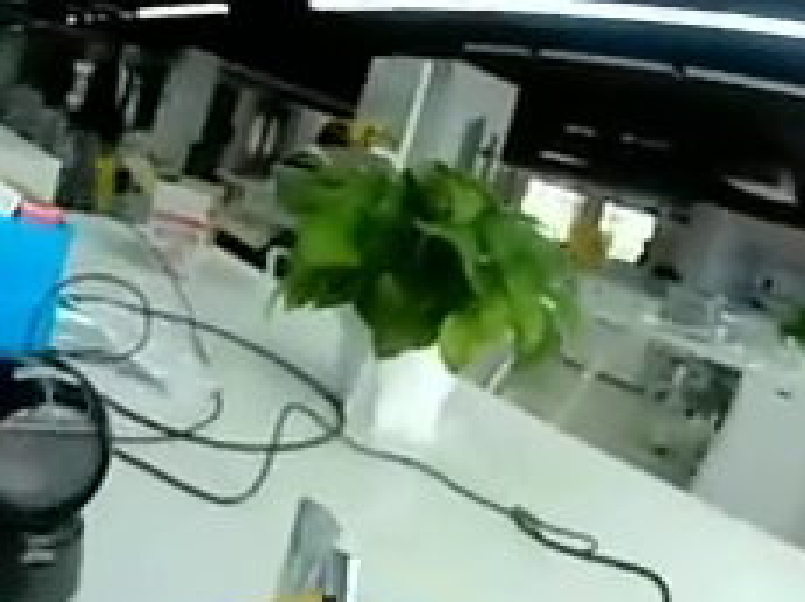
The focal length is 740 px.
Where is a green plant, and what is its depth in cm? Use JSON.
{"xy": [442, 267], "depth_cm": 76.6}
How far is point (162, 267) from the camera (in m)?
1.341
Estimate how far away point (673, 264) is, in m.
4.972
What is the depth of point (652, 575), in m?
0.602
